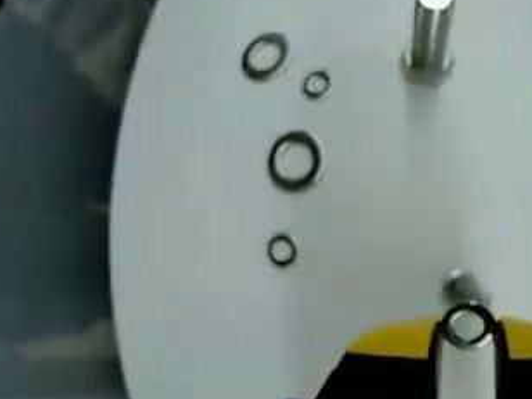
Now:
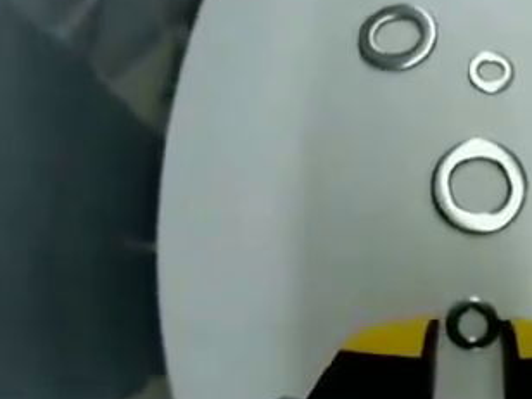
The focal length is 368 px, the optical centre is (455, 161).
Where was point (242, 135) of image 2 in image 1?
[170, 120]
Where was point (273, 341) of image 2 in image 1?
[177, 253]
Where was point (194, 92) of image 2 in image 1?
[142, 87]
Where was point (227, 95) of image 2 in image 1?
[163, 92]
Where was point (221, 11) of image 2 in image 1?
[164, 26]
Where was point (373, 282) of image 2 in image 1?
[234, 217]
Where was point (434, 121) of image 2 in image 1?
[279, 118]
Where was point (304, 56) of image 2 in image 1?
[211, 68]
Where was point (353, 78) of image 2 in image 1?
[237, 86]
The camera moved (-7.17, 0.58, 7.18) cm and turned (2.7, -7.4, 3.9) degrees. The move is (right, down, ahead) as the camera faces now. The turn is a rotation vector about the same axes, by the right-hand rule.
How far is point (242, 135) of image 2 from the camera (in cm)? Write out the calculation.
Match in image 1: (170, 120)
Lens distortion: too large to triangulate
Depth by eye ~ 14.4 cm
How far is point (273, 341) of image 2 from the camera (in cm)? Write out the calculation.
Match in image 1: (177, 253)
Lens distortion: too large to triangulate
Depth by eye ~ 11.8 cm
